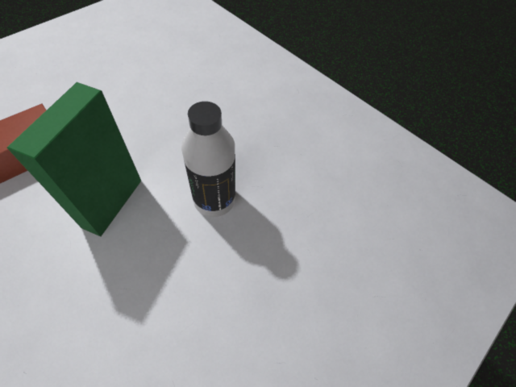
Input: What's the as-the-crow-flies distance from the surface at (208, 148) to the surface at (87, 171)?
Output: 0.122 m
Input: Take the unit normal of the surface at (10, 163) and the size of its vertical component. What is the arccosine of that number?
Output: 90°
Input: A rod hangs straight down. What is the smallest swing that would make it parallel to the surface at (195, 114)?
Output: 90°
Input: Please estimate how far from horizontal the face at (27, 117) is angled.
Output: 0°
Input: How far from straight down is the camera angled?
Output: 32°
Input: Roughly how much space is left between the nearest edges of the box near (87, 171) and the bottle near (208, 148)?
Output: 0.071 m
